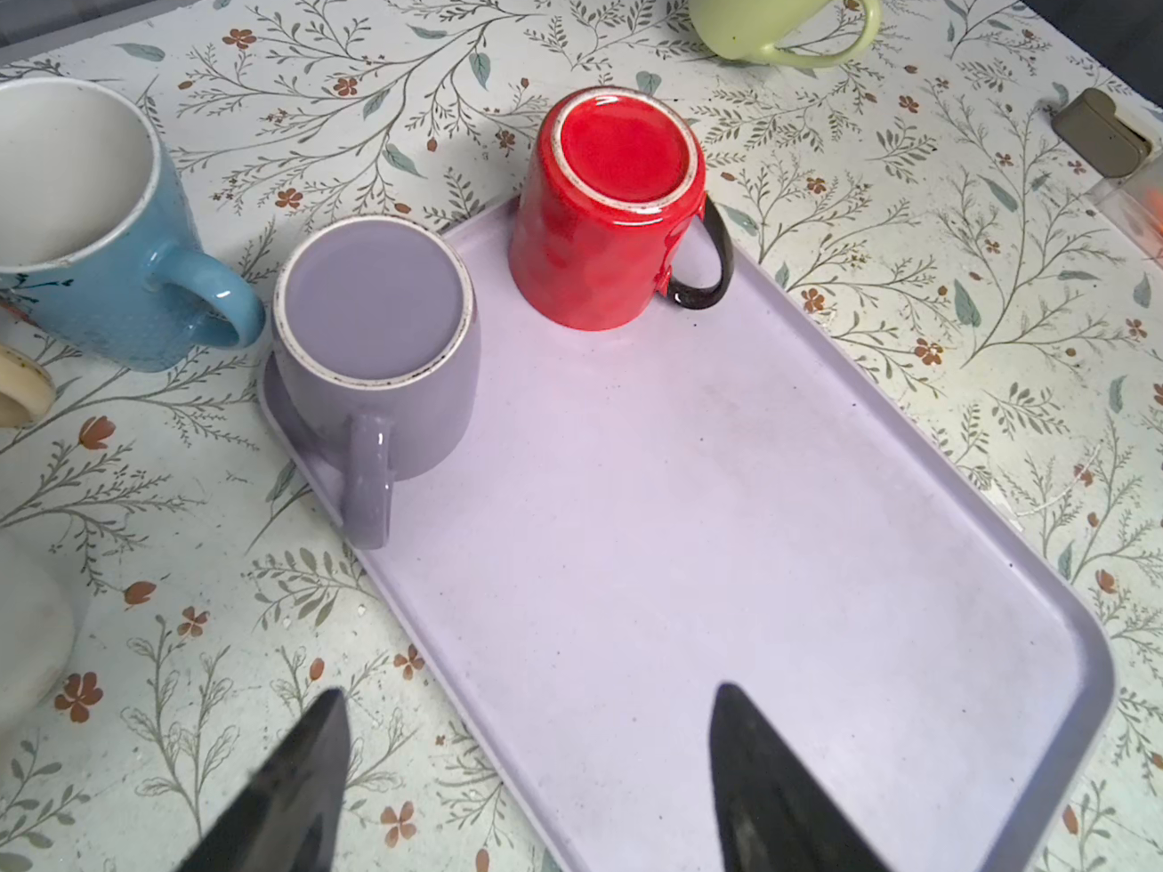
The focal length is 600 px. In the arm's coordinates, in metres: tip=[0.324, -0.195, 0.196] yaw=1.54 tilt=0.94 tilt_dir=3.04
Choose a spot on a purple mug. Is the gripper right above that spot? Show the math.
Purple mug: at (377, 335)
Spot straight below the gripper: (477, 714)
Gap right in the picture ~ -0.045 m
Gap up in the picture ~ 0.118 m
Picture right, in the arm's axes = (cos(yaw), sin(yaw)) = (cos(1.54), sin(1.54)) = (0.031, 1.000)
Picture up, in the arm's axes = (-sin(yaw), cos(yaw)) = (-1.000, 0.031)
Move = gap right * picture right + gap up * picture up = -0.045 * (0.031, 1.000) + 0.118 * (-1.000, 0.031) = (-0.119, -0.041) m
Goal = tip + move = (0.324, -0.195) + (-0.119, -0.041) = (0.205, -0.236) m
Distance to move = sqrt((-0.119)**2 + (-0.041)**2) = 0.126 m
Lined up (within 0.02 m)? 0.126 >= 0.02, so no
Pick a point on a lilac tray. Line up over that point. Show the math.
Lilac tray: at (738, 536)
Spot straight below the gripper: (477, 714)
Gap right in the picture ~ 0.128 m
Gap up in the picture ~ 0.073 m
Picture right, in the arm's axes = (cos(yaw), sin(yaw)) = (cos(1.54), sin(1.54)) = (0.031, 1.000)
Picture up, in the arm's axes = (-sin(yaw), cos(yaw)) = (-1.000, 0.031)
Move = gap right * picture right + gap up * picture up = 0.128 * (0.031, 1.000) + 0.073 * (-1.000, 0.031) = (-0.069, 0.130) m
Goal = tip + move = (0.324, -0.195) + (-0.069, 0.130) = (0.255, -0.065) m
Distance to move = sqrt((-0.069)**2 + 0.130**2) = 0.147 m
Lined up already (within 0.02 m)? 0.147 >= 0.02, so no
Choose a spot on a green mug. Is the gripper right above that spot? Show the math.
Green mug: at (755, 1)
Spot straight below the gripper: (477, 714)
Gap right in the picture ~ 0.158 m
Gap up in the picture ~ 0.370 m
Picture right, in the arm's axes = (cos(yaw), sin(yaw)) = (cos(1.54), sin(1.54)) = (0.031, 1.000)
Picture up, in the arm's axes = (-sin(yaw), cos(yaw)) = (-1.000, 0.031)
Move = gap right * picture right + gap up * picture up = 0.158 * (0.031, 1.000) + 0.370 * (-1.000, 0.031) = (-0.365, 0.169) m
Goal = tip + move = (0.324, -0.195) + (-0.365, 0.169) = (-0.041, -0.026) m
Distance to move = sqrt((-0.365)**2 + 0.169**2) = 0.402 m
Lined up (within 0.02 m)? 0.402 >= 0.02, so no
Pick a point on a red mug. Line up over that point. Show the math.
Red mug: at (606, 214)
Spot straight below the gripper: (477, 714)
Gap right in the picture ~ 0.046 m
Gap up in the picture ~ 0.182 m
Picture right, in the arm's axes = (cos(yaw), sin(yaw)) = (cos(1.54), sin(1.54)) = (0.031, 1.000)
Picture up, in the arm's axes = (-sin(yaw), cos(yaw)) = (-1.000, 0.031)
Move = gap right * picture right + gap up * picture up = 0.046 * (0.031, 1.000) + 0.182 * (-1.000, 0.031) = (-0.181, 0.052) m
Goal = tip + move = (0.324, -0.195) + (-0.181, 0.052) = (0.143, -0.143) m
Distance to move = sqrt((-0.181)**2 + 0.052**2) = 0.188 m
Lined up already (within 0.02 m)? 0.188 >= 0.02, so no
